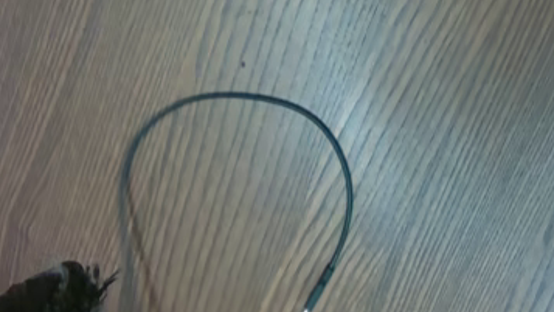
(1) Along the viewing direction, how far away is the point at <531, 135>? No need to be exact. Spell it out.
Solution: thirteen inches
(2) Along the viewing direction, how far away is the point at <323, 64>? No need to be exact. Spell it out.
Solution: fourteen inches
(3) Along the viewing direction, how far away is the point at <466, 199>? No need to be exact. Spell it out.
Solution: fourteen inches
(4) Along the viewing direction, how far away is the point at <547, 222>? No need to be exact. Spell it out.
Solution: thirteen inches
(5) Along the viewing direction, how far away is the point at <44, 151>? No need to be exact. Spell it out.
Solution: seventeen inches
(6) Along the viewing direction, how far away is the point at <334, 129>? No need to be exact. Spell it out.
Solution: fourteen inches
(7) Give me the depth of the point at <152, 239>. No need to be exact. Spell it out.
Solution: seventeen inches
